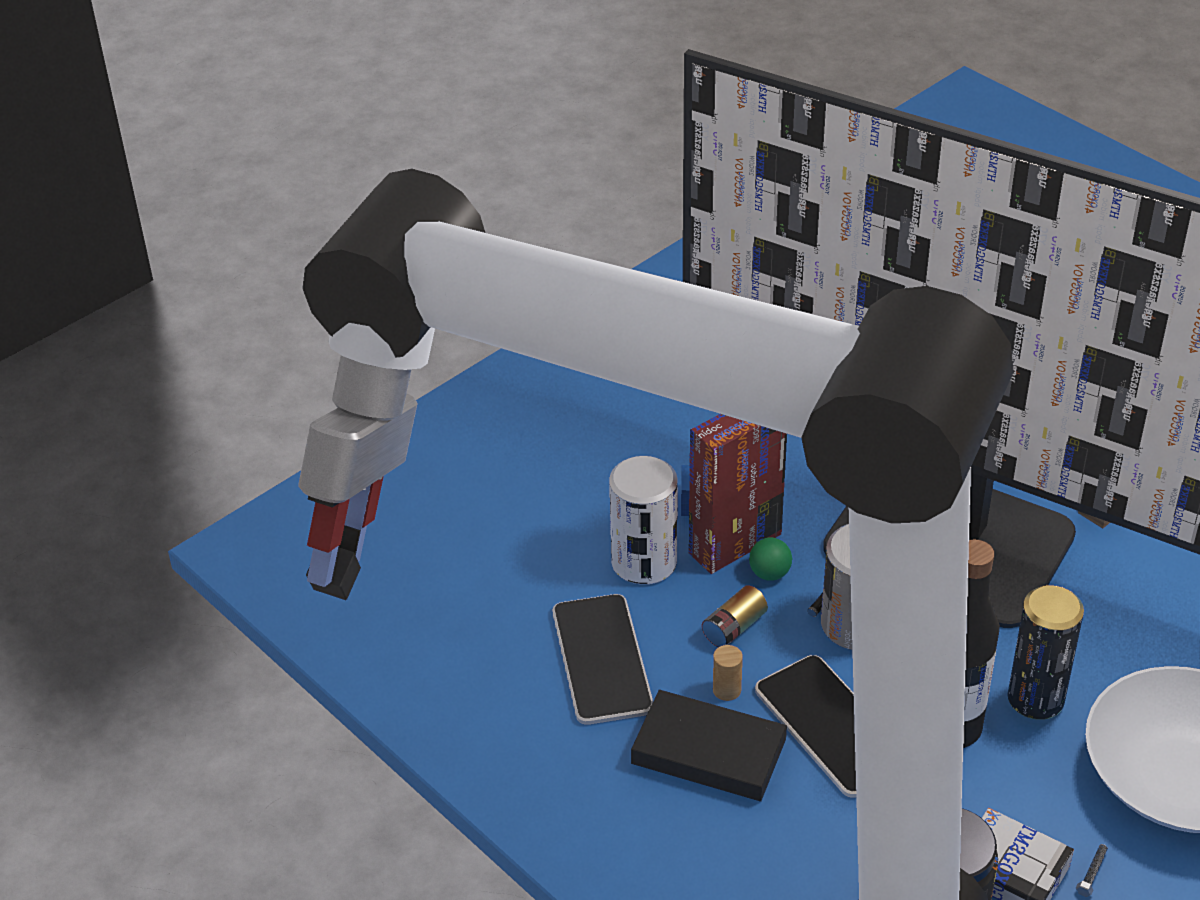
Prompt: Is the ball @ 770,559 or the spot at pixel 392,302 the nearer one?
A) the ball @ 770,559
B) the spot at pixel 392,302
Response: B

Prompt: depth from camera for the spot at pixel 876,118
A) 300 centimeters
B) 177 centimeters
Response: B

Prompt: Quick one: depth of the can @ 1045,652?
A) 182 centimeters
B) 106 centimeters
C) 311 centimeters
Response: A

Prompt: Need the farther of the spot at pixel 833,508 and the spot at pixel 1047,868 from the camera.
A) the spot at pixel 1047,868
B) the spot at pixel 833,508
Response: B

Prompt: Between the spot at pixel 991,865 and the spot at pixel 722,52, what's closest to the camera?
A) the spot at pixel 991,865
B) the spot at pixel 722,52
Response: A

